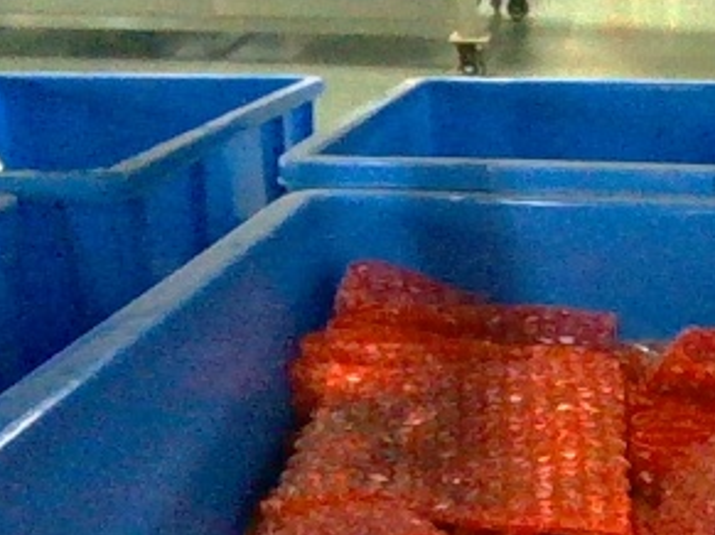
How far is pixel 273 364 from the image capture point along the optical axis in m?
0.45

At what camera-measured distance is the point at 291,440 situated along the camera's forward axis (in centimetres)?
46.8

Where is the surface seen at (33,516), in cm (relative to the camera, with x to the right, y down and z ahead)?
(-8.4, 6.6, 27.2)

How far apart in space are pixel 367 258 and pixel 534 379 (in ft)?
0.44

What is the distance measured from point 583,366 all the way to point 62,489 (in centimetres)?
23.2

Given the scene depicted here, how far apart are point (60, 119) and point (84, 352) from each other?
0.79 meters

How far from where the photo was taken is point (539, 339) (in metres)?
0.46

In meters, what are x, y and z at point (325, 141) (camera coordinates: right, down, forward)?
(-0.017, -0.075, 0.619)

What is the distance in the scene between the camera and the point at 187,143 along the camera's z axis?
2.217 ft

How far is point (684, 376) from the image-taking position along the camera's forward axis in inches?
16.05

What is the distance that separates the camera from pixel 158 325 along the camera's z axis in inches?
13.65

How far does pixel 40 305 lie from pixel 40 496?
0.32m

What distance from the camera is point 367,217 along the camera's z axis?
0.52m

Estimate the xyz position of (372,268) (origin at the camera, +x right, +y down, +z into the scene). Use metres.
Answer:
(0.008, 0.001, 0.492)

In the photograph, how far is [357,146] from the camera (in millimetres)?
684

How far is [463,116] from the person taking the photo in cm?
94.8
